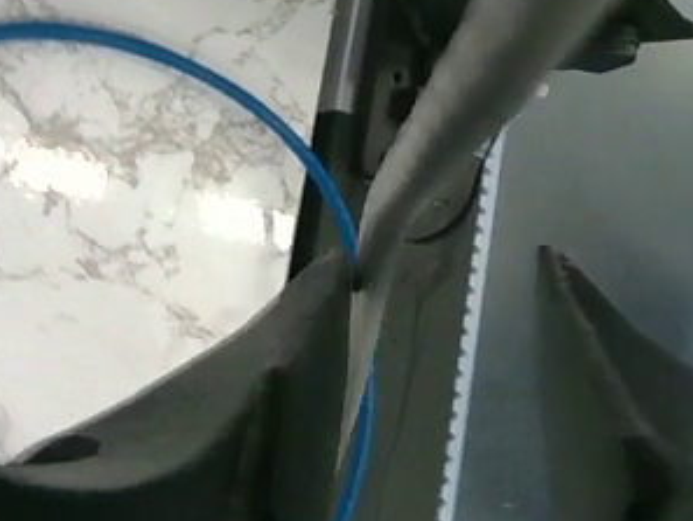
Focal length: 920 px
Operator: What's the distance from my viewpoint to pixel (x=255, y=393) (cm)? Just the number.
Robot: 9.2
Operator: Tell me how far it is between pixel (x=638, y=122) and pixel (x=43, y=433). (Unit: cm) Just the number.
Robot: 45.7
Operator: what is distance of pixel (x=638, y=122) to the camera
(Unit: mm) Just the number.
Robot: 628
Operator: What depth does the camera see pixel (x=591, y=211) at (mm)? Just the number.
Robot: 583
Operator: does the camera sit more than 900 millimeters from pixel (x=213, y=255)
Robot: No.
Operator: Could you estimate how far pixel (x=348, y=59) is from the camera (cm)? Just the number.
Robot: 41.6
